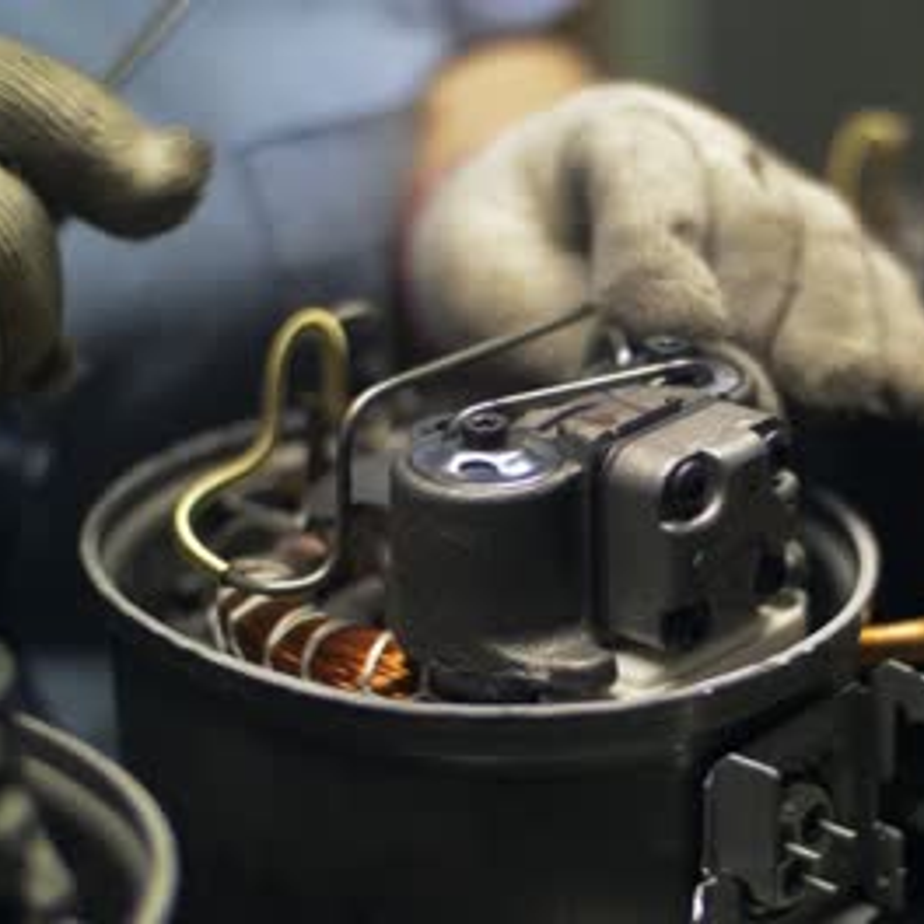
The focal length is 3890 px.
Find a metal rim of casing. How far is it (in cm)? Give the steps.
Position in the image: (481, 719)
Endpoints: (96, 586), (852, 670)
Size in the image = √((852 − 96)² + (670 − 586)²) = 761 px
True size ≈ 16.3 cm
Depth = focal length × true size ÷ size in the image = 3890 × 16.3 ÷ 761 = 83.3 cm
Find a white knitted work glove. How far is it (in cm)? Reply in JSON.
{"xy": [677, 253], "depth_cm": 87.7}
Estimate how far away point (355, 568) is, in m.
0.879
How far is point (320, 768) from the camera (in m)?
0.815
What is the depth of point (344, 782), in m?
0.813
